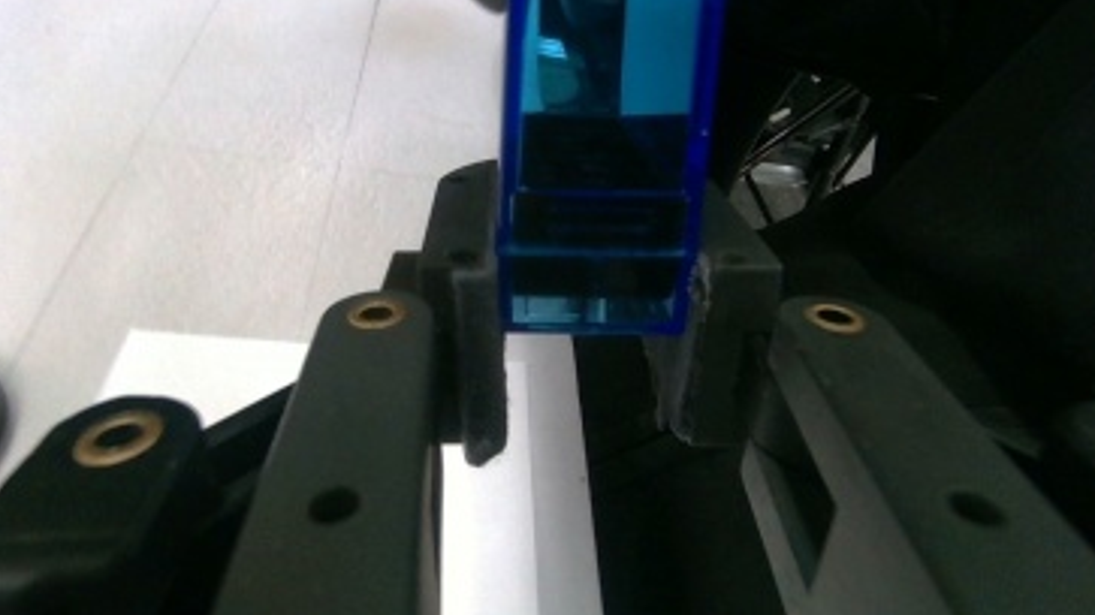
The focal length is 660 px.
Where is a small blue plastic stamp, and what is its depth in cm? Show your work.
Pixel: (616, 4)
Edge pixels: (505, 118), (707, 129)
Size in pixels = √((707 − 505)² + (129 − 118)²) = 202 px
Actual size ≈ 2.6 cm
Distance = focal length × actual size ÷ size in pixels = 660 × 2.6 ÷ 202 = 8.5 cm
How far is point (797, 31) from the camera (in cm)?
33.4
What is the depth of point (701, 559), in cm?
22.8
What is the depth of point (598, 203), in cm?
8.9
